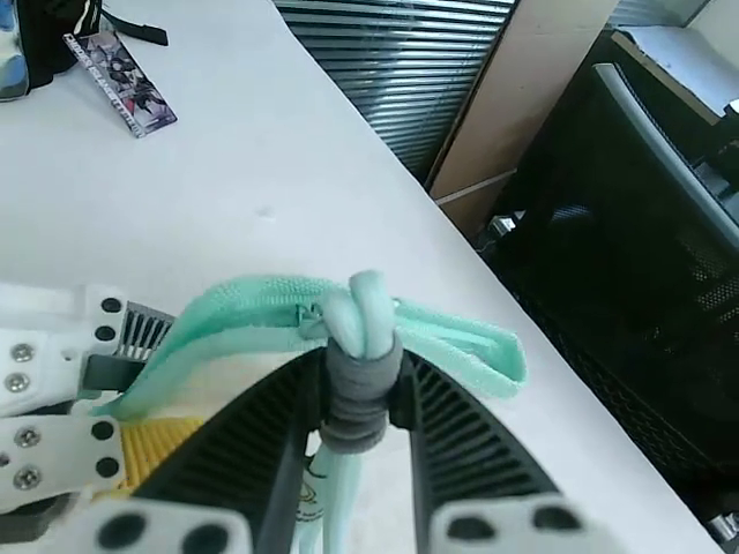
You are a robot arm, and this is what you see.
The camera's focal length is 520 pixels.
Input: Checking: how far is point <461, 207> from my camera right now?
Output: approx. 1.565 metres
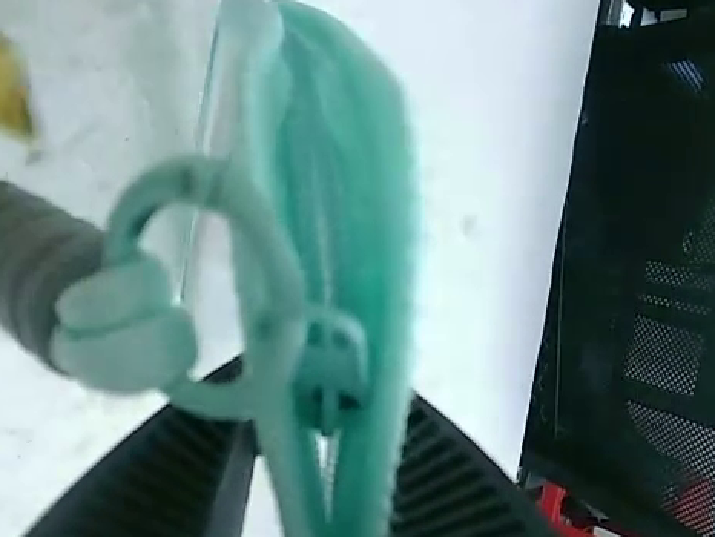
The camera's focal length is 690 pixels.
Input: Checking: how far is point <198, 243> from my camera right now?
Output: approx. 0.292 metres
